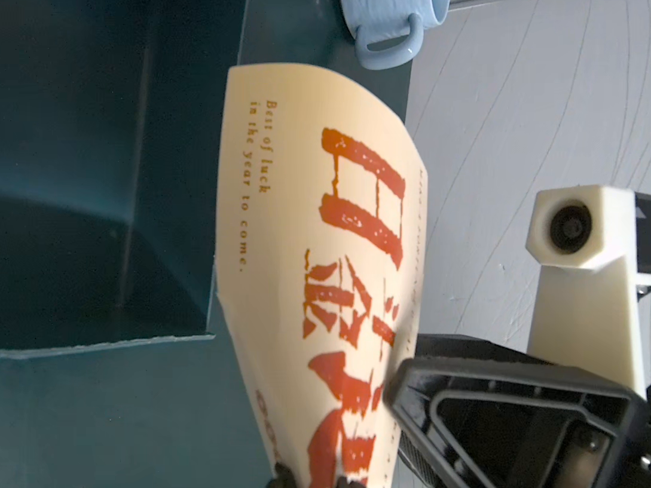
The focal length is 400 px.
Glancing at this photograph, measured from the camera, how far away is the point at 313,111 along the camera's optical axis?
10.6cm

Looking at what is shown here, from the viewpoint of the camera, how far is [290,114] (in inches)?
4.13

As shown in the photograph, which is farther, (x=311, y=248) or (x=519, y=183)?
(x=519, y=183)

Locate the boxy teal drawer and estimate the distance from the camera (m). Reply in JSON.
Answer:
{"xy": [173, 209], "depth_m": 0.198}

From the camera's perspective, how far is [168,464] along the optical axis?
238 millimetres

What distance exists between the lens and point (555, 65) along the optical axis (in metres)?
0.581

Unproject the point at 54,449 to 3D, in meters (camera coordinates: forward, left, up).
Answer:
(0.178, 0.126, -0.090)

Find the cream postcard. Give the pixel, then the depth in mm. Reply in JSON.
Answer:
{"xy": [279, 178], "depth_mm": 100}

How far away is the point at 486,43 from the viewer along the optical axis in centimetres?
62.7

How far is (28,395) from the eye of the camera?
167mm

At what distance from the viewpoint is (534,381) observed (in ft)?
0.437

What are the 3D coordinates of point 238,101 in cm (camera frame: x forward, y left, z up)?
(10.6, 2.3, 3.4)

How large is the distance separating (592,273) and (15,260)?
23.4cm

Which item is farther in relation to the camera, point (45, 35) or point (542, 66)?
point (542, 66)

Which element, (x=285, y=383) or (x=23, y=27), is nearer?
(x=285, y=383)

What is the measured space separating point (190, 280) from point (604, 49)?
62.2cm

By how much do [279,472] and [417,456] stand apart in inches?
3.29

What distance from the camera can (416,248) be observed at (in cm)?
13.2

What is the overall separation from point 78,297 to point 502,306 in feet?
1.732
